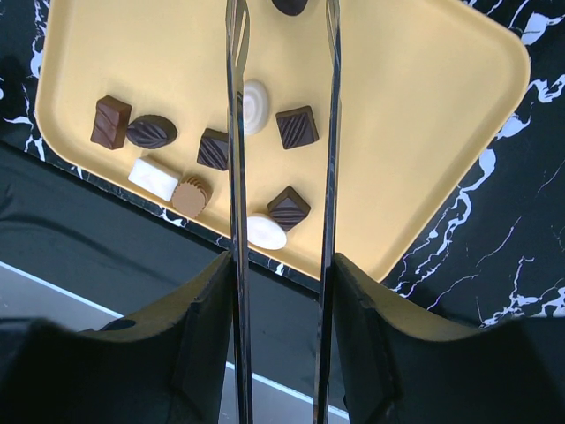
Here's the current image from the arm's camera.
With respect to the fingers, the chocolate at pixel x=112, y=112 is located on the left.
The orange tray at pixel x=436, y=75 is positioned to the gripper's right.
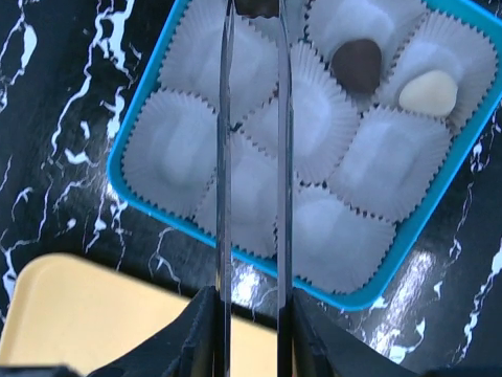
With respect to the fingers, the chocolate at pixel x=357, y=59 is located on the right.
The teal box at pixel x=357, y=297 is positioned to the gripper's right.
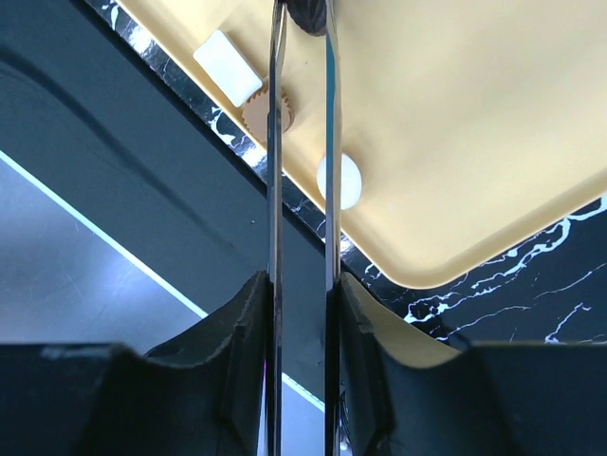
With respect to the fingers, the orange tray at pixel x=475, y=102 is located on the right.
